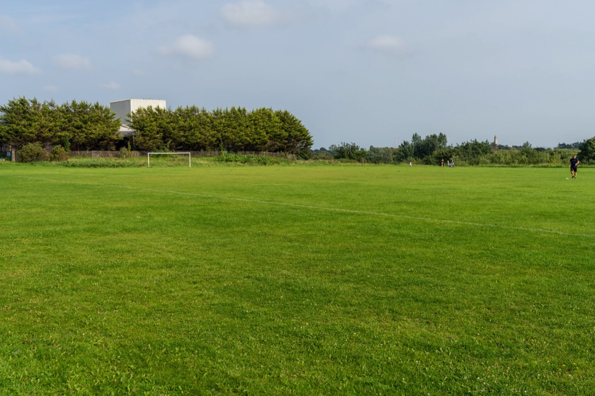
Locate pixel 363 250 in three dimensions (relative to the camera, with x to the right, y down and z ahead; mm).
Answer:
(1230, 983, 8369)

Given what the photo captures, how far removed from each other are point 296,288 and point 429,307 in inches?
67.9

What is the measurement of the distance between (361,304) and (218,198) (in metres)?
12.8

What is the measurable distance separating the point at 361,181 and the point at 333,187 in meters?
5.26

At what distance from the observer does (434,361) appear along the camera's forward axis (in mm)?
3959

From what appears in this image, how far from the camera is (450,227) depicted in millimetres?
10925

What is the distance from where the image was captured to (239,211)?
1377 centimetres

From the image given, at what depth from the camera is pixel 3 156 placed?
74141 millimetres

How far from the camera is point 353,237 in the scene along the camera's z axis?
31.8ft

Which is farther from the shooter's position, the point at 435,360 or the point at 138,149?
the point at 138,149

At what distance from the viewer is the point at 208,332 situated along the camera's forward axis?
14.9 ft

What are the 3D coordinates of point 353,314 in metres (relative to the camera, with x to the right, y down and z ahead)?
(0.63, 1.31, 5.09)

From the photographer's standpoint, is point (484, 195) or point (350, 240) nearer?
point (350, 240)

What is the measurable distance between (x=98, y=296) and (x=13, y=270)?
7.15 ft

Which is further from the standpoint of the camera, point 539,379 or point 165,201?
point 165,201

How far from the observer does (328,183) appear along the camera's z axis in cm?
2667

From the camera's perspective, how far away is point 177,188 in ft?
74.9

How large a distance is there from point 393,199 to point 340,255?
972cm

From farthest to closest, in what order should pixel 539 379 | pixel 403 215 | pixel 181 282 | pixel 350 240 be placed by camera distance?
pixel 403 215, pixel 350 240, pixel 181 282, pixel 539 379

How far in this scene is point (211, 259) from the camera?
770cm

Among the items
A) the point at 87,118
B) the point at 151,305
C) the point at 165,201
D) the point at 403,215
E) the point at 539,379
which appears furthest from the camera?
the point at 87,118

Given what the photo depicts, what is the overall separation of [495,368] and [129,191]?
63.7 feet

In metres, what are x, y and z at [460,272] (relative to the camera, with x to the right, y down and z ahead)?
(2.47, 1.13, 6.86)
